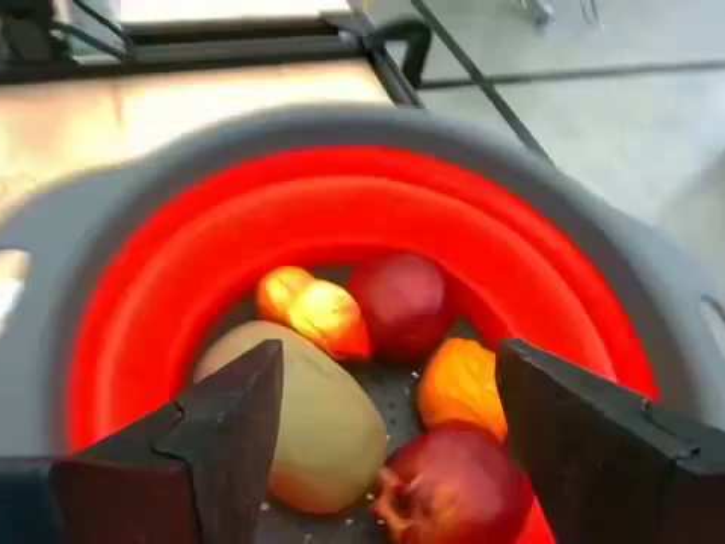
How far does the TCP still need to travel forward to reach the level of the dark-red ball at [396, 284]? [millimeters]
85
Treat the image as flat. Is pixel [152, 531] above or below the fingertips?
Below.
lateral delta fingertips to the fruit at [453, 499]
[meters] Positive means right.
0.025
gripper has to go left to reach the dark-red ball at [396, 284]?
No.
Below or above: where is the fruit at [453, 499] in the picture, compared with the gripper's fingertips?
Below.
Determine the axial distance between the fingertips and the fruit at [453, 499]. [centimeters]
2.3
